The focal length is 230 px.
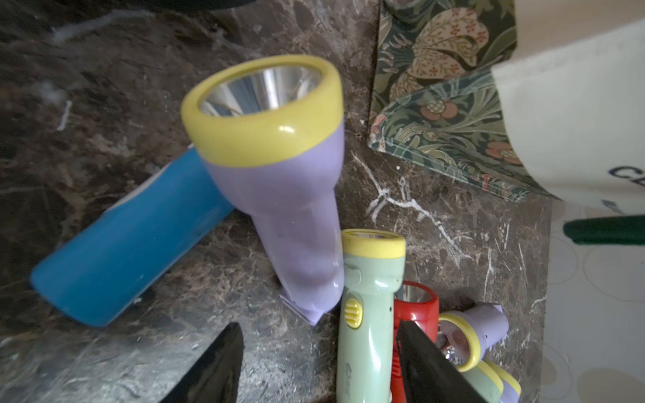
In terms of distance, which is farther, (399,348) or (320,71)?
(399,348)

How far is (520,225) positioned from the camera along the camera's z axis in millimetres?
394

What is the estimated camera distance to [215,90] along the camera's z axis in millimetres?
68

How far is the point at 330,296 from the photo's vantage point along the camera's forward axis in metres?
0.126

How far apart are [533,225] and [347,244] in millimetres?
470

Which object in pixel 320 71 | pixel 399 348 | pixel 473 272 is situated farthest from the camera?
pixel 473 272

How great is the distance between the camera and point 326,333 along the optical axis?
169mm

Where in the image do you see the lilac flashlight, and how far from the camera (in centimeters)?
[277,182], 6.2 centimeters

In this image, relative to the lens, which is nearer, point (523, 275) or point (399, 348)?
point (399, 348)

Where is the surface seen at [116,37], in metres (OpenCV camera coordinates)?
(-0.093, -0.069, 0.104)

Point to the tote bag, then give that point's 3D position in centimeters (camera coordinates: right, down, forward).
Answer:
(574, 114), at (12.9, -4.2, 12.2)

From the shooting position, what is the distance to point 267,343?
144 millimetres

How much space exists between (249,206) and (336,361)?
156 millimetres

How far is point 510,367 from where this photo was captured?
14.56 inches

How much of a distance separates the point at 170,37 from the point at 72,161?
0.070 metres

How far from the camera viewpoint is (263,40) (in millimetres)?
143

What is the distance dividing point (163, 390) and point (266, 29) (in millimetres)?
194

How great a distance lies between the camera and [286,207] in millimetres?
71

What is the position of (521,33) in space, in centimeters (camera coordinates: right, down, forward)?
(12.8, -10.1, 15.3)
